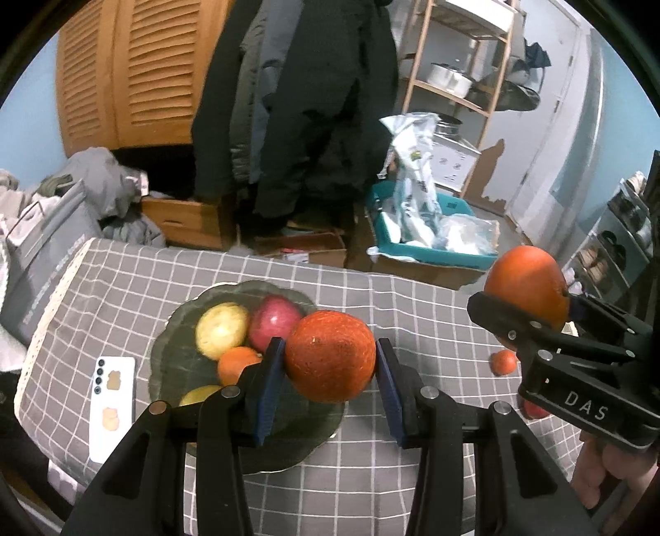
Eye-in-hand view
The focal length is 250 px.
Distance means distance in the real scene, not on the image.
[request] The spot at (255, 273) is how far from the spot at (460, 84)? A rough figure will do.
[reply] 811 mm
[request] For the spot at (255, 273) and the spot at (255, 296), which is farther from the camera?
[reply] The spot at (255, 273)
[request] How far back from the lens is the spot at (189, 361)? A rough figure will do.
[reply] 281 mm
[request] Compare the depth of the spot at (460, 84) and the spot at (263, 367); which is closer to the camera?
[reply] The spot at (263, 367)
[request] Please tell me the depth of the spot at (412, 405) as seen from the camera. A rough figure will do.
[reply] 68 mm
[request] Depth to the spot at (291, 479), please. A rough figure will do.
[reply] 213 mm
